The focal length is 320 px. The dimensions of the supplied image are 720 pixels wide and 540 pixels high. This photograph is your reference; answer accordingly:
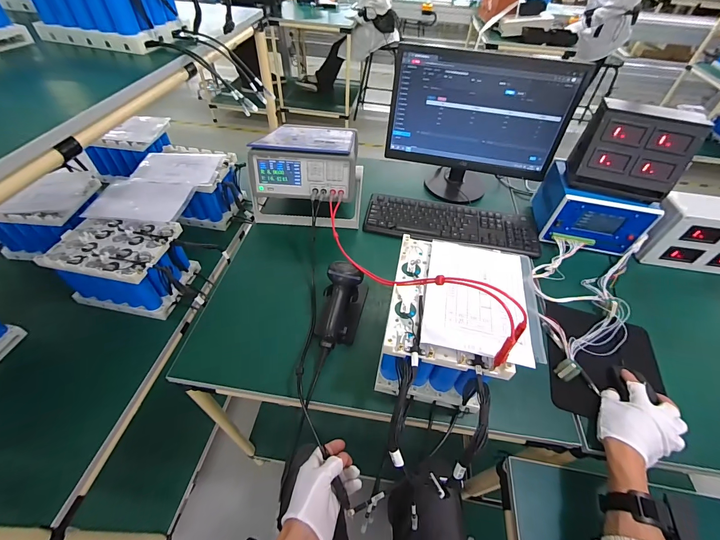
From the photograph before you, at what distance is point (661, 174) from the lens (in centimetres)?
66.6

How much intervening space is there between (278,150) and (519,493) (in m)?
0.785

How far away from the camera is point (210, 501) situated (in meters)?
1.021

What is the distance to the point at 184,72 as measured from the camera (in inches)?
25.62

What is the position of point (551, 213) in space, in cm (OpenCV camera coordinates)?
(47.2, -14.0, 78.8)

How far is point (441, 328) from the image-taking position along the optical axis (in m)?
0.453

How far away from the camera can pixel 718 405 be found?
2.640 ft

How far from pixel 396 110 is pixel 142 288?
0.754 metres

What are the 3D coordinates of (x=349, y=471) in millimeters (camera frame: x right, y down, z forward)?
(-16, 301, 476)

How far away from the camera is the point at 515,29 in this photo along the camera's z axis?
2096mm

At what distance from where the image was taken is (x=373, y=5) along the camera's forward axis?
7.134ft

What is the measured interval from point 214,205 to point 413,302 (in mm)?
707

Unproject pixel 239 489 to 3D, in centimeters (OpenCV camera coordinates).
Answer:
(-40.3, 73.1, 106.3)

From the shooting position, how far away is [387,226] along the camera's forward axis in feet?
2.679

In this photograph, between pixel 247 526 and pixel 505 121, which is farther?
pixel 247 526

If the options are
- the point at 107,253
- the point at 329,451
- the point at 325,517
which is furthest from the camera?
the point at 107,253

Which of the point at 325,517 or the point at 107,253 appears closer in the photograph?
the point at 325,517

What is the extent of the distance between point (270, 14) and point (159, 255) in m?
2.264

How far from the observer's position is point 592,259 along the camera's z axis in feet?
2.569

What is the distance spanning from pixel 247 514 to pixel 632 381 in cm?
114.6

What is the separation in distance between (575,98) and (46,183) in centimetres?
133.4

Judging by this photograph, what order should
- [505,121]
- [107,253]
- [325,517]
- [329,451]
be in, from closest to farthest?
1. [325,517]
2. [329,451]
3. [107,253]
4. [505,121]
